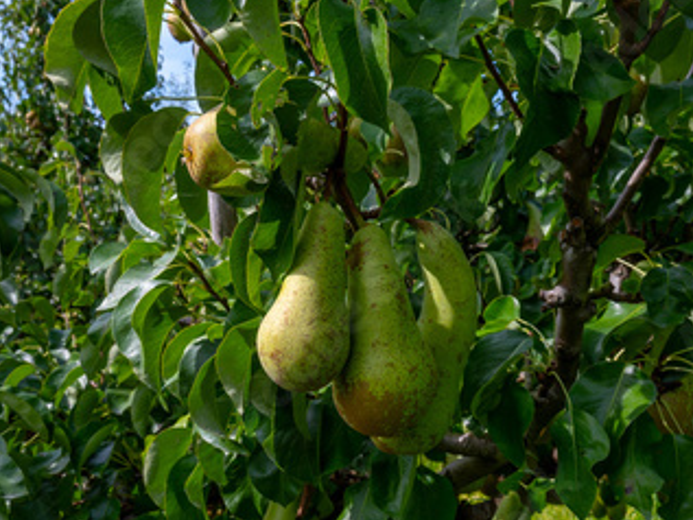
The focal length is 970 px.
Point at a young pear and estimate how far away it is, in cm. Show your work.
Pixel: (440, 335)
Edge pixels: (427, 451), (451, 234)
Size in the image = sqrt((451 - 427)^2 + (451 - 234)^2) = 218 px
Actual size ≈ 12.4 cm
Depth = focal length * actual size / size in the image = 970 * 12.4 / 218 = 55.2 cm
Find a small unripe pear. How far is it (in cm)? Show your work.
Pixel: (383, 346)
Edge pixels: (372, 223), (390, 438)
Size in the image = sqrt((390 - 372)^2 + (438 - 223)^2) = 216 px
Actual size ≈ 11.2 cm
Depth = focal length * actual size / size in the image = 970 * 11.2 / 216 = 50.3 cm
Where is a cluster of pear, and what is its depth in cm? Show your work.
Pixel: (374, 331)
Edge pixels: (304, 221), (442, 435)
Size in the image = sqrt((442 - 304)^2 + (435 - 221)^2) = 255 px
Actual size ≈ 13.3 cm
Depth = focal length * actual size / size in the image = 970 * 13.3 / 255 = 50.6 cm
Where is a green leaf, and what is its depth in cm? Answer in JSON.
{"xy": [357, 57], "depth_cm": 45.9}
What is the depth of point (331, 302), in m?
0.50
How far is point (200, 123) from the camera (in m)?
0.55
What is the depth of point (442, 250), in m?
0.56
